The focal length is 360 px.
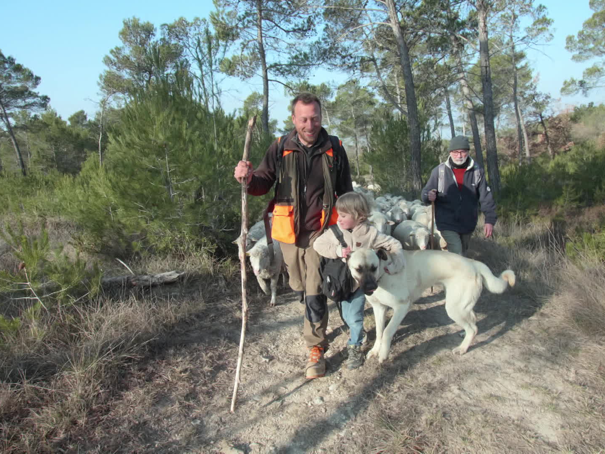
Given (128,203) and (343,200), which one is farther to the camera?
(128,203)

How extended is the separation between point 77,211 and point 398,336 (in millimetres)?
4640

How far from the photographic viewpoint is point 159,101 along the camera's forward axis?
4824 millimetres

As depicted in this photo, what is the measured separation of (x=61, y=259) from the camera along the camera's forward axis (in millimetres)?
3449

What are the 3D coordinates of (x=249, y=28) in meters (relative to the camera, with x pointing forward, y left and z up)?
(14.03, 1.99, 7.59)

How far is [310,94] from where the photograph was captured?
275cm

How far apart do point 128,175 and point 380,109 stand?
13593 mm

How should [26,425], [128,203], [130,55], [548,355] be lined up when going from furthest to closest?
1. [130,55]
2. [128,203]
3. [548,355]
4. [26,425]

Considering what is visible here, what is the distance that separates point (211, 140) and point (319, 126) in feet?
9.02

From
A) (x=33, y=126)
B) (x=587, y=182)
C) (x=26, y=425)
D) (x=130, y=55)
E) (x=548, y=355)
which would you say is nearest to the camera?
(x=26, y=425)

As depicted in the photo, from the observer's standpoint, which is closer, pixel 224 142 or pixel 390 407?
pixel 390 407

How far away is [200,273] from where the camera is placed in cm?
470

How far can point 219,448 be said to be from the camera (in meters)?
2.25

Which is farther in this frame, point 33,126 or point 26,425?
point 33,126

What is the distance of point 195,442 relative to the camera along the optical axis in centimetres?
230

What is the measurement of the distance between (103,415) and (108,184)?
326 centimetres

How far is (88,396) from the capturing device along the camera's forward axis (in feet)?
8.46

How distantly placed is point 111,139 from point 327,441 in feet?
15.2

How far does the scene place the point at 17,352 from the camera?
9.53 feet

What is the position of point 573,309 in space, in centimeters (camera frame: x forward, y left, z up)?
(345, -271, -82)

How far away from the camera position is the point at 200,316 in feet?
13.0

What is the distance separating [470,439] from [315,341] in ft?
4.29

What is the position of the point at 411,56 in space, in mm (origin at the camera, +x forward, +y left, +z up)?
(13864, -4283, 6618)
